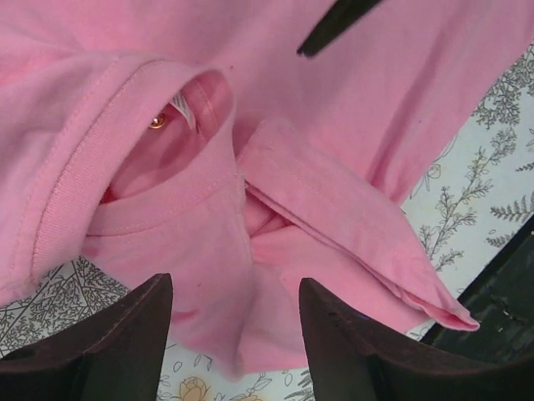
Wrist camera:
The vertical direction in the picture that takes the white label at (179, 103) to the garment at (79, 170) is down.
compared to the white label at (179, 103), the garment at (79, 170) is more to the left in this shot.
